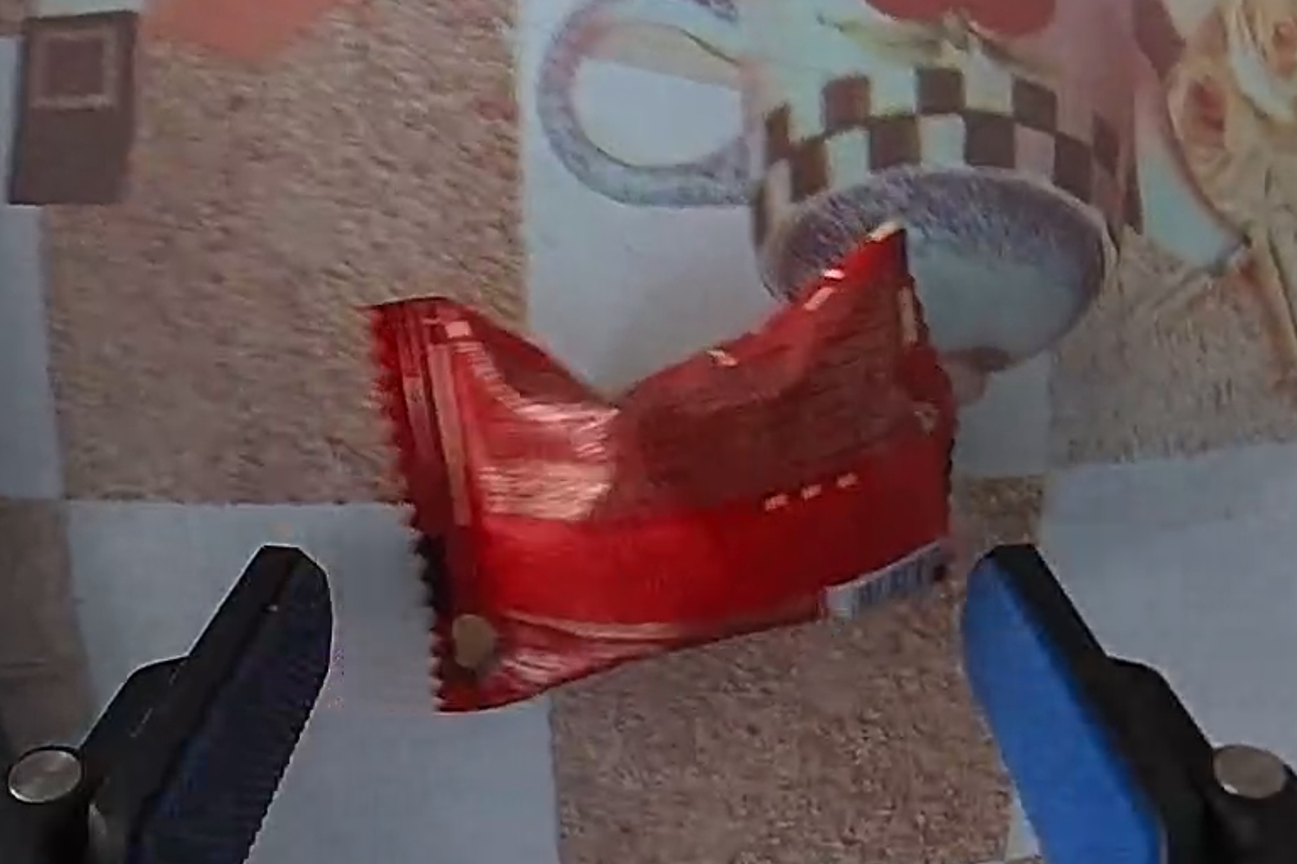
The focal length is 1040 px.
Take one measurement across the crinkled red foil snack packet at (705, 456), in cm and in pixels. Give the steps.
Physical span ≈ 6.1 cm
Edges: (411, 510), (953, 411)
Apparent span = √((953 − 411)² + (510 − 411)²) = 551 px
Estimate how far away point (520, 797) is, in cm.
12.4
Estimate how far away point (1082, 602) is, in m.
0.123
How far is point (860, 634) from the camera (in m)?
0.123
